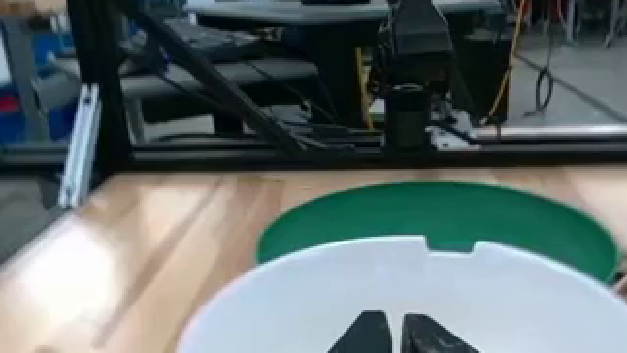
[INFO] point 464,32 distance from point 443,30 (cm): 77
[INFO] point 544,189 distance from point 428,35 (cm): 21
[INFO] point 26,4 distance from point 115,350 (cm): 291
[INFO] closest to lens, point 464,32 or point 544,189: point 544,189
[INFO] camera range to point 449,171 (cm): 75
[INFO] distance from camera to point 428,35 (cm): 70
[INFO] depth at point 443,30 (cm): 71
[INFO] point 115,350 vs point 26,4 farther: point 26,4
